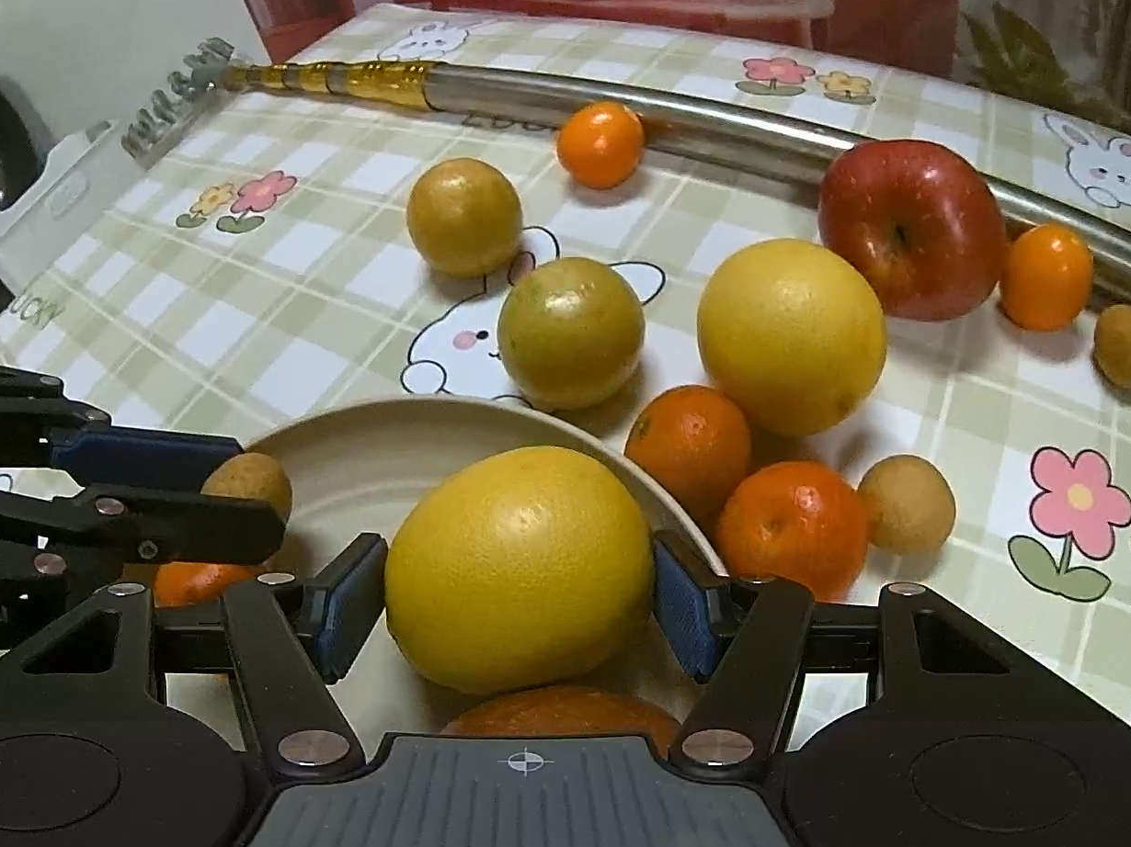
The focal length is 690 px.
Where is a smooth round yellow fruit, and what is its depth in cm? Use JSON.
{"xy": [520, 570], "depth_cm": 11.8}
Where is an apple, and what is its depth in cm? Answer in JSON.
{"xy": [908, 209], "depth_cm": 18.8}
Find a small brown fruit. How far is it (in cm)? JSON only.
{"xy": [908, 500], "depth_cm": 15.9}
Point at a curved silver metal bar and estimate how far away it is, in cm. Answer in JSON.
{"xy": [750, 140], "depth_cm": 27.1}
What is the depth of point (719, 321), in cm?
19.0
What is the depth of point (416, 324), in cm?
27.6
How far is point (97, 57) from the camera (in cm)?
110.4
